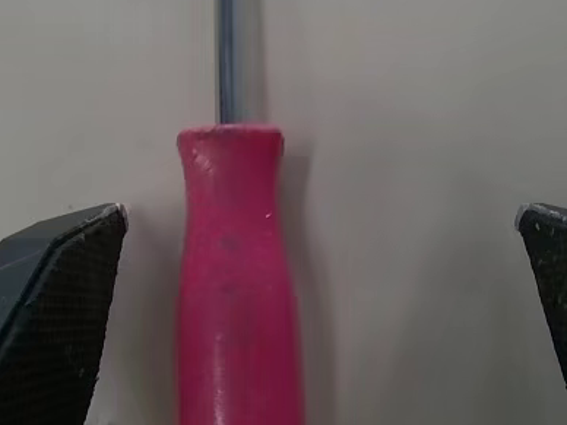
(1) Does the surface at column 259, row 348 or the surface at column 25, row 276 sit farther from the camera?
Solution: surface at column 259, row 348
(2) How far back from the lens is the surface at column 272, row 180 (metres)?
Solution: 0.10
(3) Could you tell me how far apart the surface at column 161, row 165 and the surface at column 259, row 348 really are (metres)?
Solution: 0.04
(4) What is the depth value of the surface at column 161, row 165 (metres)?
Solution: 0.11
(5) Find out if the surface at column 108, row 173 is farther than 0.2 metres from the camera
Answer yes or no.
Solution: no
